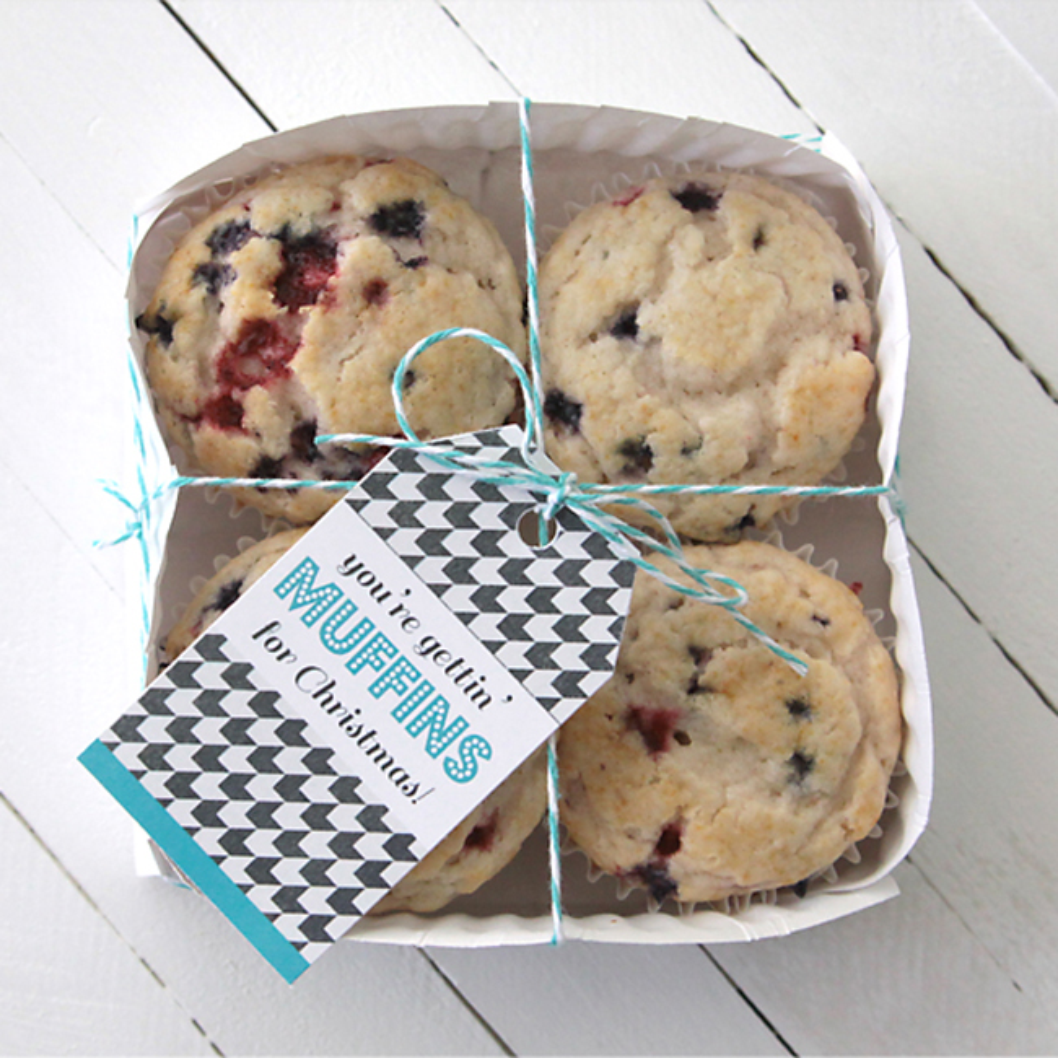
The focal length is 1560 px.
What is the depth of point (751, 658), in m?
0.313
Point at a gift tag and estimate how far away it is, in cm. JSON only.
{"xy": [365, 695], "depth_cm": 29.1}
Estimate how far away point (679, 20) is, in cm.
37.3
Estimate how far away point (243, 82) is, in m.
0.370
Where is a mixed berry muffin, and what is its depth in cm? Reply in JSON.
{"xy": [326, 323], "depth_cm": 31.1}
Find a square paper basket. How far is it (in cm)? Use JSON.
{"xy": [813, 533], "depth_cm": 36.0}
